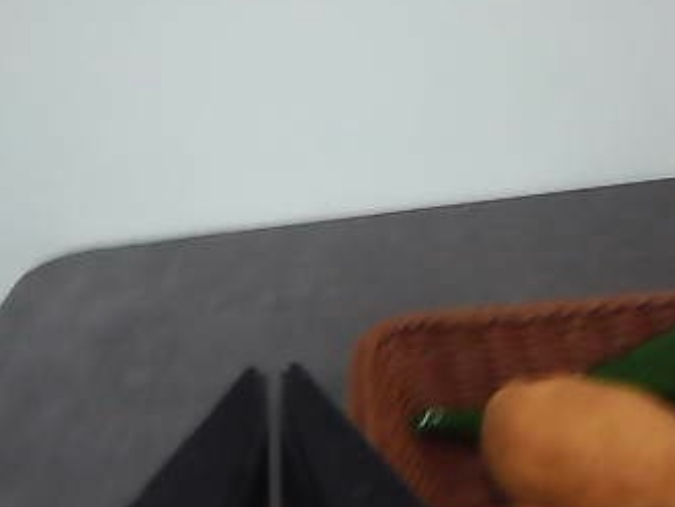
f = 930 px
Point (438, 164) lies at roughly 76.7 centimetres from the camera.
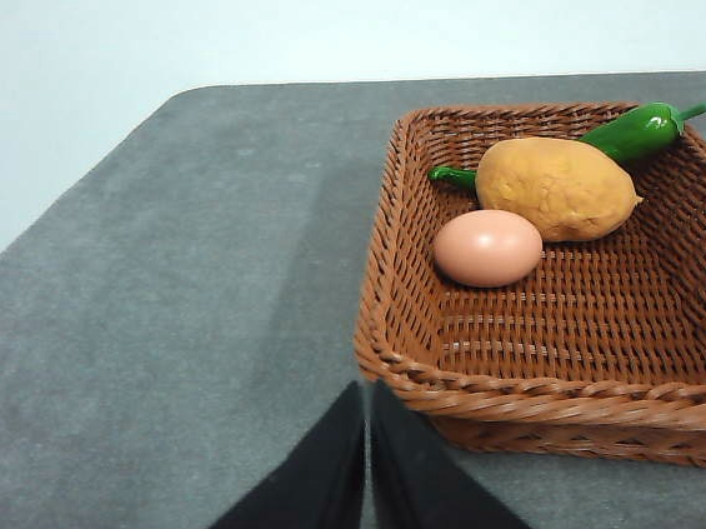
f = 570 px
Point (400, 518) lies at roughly 8.5 centimetres from the camera.
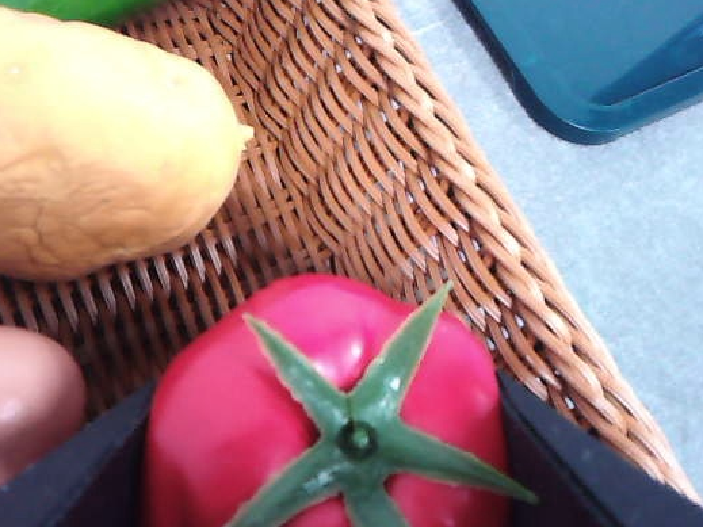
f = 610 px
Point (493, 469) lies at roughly 10.1 centimetres from the camera.
